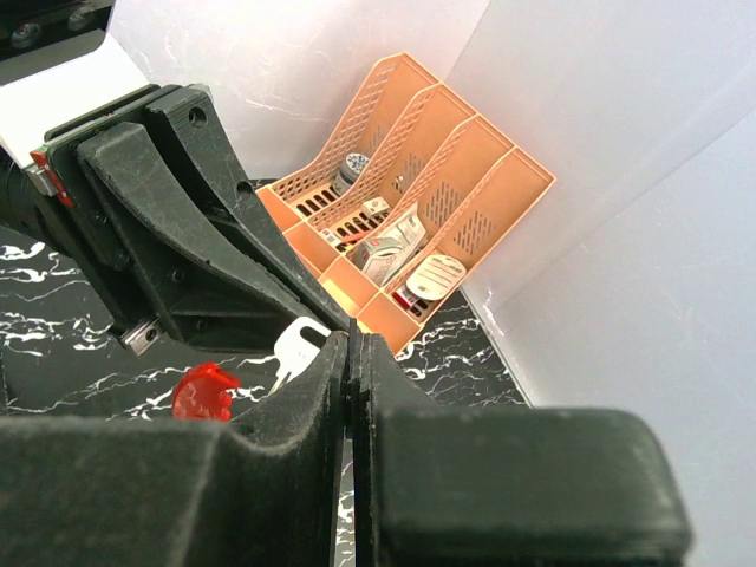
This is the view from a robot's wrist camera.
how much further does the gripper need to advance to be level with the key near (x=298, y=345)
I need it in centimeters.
1.7cm

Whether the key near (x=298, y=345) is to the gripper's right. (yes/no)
No

